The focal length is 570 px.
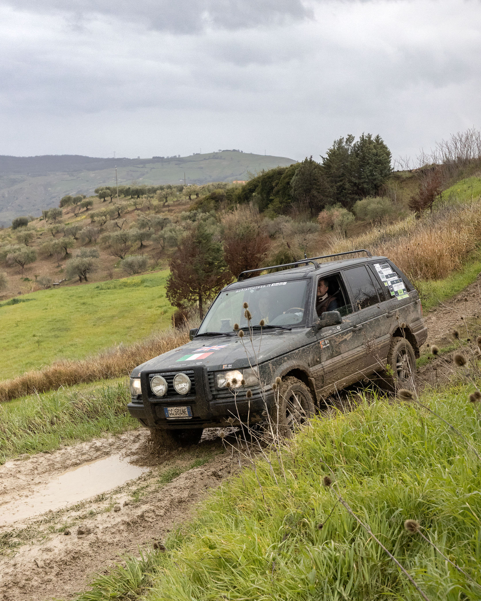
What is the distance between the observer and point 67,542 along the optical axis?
16.4ft

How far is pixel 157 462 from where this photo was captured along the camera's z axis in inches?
279

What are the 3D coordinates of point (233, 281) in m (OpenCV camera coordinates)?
(-0.40, -1.10, 32.33)

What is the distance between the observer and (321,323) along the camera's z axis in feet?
21.8

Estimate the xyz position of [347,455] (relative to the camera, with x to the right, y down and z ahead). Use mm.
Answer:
(816, 1184, 4289)

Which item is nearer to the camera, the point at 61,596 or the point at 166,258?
the point at 61,596

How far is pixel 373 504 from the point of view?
322 cm

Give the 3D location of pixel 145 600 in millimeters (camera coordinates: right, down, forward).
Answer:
(-506, 1609, 2956)

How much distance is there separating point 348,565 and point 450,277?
15880 millimetres

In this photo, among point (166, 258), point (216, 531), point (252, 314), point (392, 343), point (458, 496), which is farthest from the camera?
point (166, 258)

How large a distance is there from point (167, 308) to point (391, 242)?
742 inches

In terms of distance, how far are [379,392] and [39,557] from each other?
486cm

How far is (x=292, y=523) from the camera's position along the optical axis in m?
3.41

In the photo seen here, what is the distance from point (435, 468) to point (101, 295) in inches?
1748

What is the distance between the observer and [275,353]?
6032 millimetres

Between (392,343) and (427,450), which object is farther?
(392,343)

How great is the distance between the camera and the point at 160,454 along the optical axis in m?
7.30

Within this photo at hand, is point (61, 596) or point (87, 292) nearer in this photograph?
point (61, 596)

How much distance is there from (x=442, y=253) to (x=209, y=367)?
13.7m

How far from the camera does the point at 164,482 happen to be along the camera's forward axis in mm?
6098

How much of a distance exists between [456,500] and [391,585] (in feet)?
1.88

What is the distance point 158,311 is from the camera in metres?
36.2

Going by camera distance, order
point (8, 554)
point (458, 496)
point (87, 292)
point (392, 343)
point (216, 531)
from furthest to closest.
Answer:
point (87, 292), point (392, 343), point (8, 554), point (216, 531), point (458, 496)
